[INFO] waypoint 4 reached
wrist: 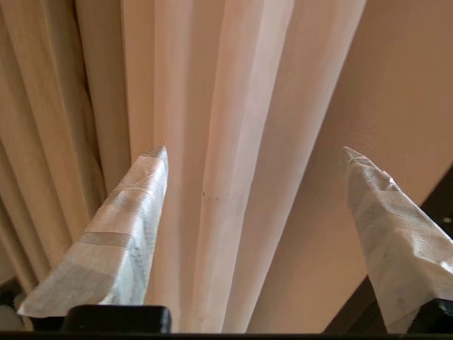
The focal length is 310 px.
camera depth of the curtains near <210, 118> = 29.6 centimeters.
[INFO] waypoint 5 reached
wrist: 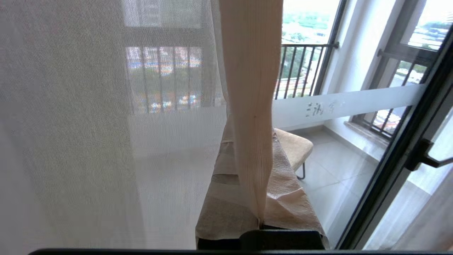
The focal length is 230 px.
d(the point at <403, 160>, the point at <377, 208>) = 22.4 centimeters.
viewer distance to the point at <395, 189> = 86.7 centimeters.
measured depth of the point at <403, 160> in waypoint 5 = 80.8 centimeters.
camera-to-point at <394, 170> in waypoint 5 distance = 83.0 centimeters.
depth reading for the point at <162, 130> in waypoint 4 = 31.3 centimeters.
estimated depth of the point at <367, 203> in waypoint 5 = 92.5 centimeters.
